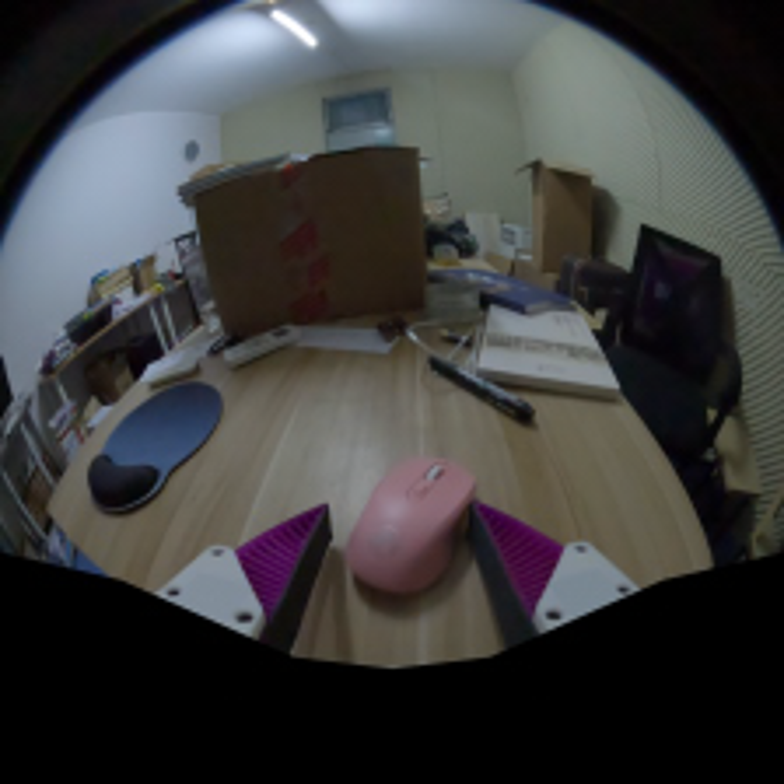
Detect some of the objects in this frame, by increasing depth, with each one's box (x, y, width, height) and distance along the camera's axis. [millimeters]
- pink computer mouse: [346, 458, 130, 137], 149 mm
- black pen: [430, 357, 106, 67], 294 mm
- white book: [476, 304, 144, 95], 350 mm
- white remote control: [224, 326, 77, 42], 463 mm
- brown cardboard box: [196, 147, 231, 189], 466 mm
- white paper sheet: [294, 326, 102, 28], 489 mm
- white paper sheet: [140, 340, 74, 42], 502 mm
- blue book: [427, 270, 147, 45], 548 mm
- brown cardboard box: [518, 161, 74, 112], 1422 mm
- brown cardboard box: [140, 256, 18, 38], 1804 mm
- brown cardboard box: [511, 259, 49, 31], 2218 mm
- brown cardboard box: [483, 252, 28, 24], 2475 mm

